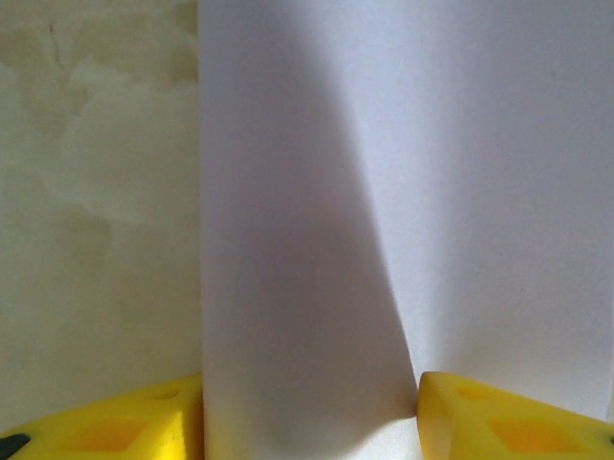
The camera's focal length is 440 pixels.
(1) Estimate depth: point [528, 221]. I need it in cm. Leave out the unit.
Solution: 9.2
(2) distance from camera to point [392, 46]? I need it in cm. Leave out the unit.
Solution: 8.5
(3) Distance from point [274, 404] to point [304, 163]? I need it in cm. Leave out the unit.
Solution: 4.5
(4) Camera distance of point [237, 353]? I need it in cm. Leave out the unit.
Solution: 8.1
(5) distance from camera to point [520, 307]? I need it in cm. Leave out the unit.
Solution: 9.3
